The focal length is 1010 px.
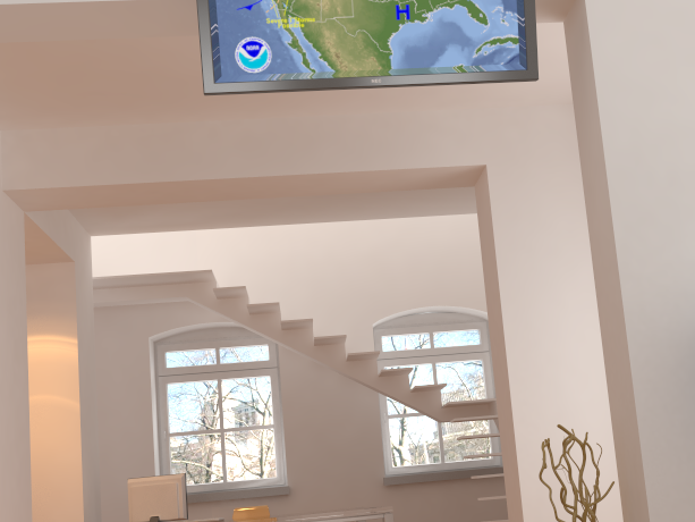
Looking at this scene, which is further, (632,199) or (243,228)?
(243,228)

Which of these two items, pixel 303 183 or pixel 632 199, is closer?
pixel 632 199

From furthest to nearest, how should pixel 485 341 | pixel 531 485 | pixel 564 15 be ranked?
pixel 485 341
pixel 531 485
pixel 564 15

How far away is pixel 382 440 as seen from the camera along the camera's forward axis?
1059 centimetres

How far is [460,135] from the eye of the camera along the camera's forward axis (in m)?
6.83

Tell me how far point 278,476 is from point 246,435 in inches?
74.6

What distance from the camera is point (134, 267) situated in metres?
10.6

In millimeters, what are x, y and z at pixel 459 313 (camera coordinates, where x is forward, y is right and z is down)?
(10939, 1230, 577)

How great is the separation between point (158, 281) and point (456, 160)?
3.95 m

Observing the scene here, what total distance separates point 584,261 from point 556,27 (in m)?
1.67

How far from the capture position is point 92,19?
4.45 m

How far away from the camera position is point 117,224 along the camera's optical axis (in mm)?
9038

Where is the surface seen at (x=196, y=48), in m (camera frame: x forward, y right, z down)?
(5.71, -0.83, -1.17)

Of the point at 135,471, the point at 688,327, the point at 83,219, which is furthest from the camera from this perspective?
the point at 135,471

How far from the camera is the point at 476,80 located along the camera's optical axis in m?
4.22

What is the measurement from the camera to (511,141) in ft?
22.4

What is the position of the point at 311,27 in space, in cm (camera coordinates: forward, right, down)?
(418, -14, -95)

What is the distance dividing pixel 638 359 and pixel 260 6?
2.11 metres

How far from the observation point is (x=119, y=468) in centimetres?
1010

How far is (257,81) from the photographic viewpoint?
417 centimetres

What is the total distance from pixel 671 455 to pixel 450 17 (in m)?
2.01

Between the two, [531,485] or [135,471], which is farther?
[135,471]

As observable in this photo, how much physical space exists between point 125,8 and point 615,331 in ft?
8.14
